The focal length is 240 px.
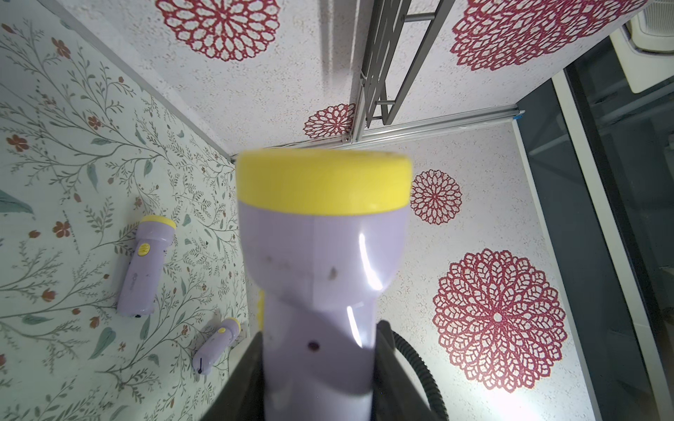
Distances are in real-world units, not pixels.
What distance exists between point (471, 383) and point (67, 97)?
101.3cm

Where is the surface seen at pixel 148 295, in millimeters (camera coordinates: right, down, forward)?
(-210, 100, 288)

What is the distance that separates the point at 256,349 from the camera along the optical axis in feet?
0.263

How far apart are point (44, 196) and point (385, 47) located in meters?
0.405

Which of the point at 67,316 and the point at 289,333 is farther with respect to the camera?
the point at 67,316

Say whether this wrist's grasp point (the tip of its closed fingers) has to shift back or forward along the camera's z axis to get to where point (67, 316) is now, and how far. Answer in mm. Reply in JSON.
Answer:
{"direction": "forward", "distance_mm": 133}

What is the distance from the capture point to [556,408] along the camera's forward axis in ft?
2.134

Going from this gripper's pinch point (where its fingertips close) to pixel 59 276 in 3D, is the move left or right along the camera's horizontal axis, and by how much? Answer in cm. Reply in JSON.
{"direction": "left", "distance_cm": 25.2}

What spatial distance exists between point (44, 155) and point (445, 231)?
0.837 metres

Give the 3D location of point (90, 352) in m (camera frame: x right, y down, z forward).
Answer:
(-0.239, 0.140, 0.243)

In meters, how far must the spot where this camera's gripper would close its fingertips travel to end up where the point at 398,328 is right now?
0.723

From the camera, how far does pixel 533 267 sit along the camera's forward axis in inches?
27.51

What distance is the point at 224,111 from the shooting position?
54.2 centimetres

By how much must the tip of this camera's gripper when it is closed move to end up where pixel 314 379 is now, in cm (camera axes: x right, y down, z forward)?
(-0.2, -0.7, -3.2)

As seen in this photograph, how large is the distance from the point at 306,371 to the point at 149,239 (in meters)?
0.331

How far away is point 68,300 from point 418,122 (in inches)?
32.50

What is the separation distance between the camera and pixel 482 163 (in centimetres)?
74.9

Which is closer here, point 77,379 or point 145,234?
point 77,379

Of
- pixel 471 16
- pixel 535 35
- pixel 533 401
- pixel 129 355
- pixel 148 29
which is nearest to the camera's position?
pixel 129 355

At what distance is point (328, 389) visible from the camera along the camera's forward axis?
0.064 metres

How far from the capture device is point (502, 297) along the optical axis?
0.697 m

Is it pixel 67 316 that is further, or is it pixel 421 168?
pixel 421 168

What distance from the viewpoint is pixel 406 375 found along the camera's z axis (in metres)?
0.068

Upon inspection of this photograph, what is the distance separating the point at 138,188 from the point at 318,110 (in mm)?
419

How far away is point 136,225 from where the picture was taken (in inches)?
12.78

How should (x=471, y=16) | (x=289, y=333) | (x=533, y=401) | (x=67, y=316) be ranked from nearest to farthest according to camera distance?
1. (x=289, y=333)
2. (x=67, y=316)
3. (x=471, y=16)
4. (x=533, y=401)

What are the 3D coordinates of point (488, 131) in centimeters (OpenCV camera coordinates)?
(54.0, -23.3, 75.8)
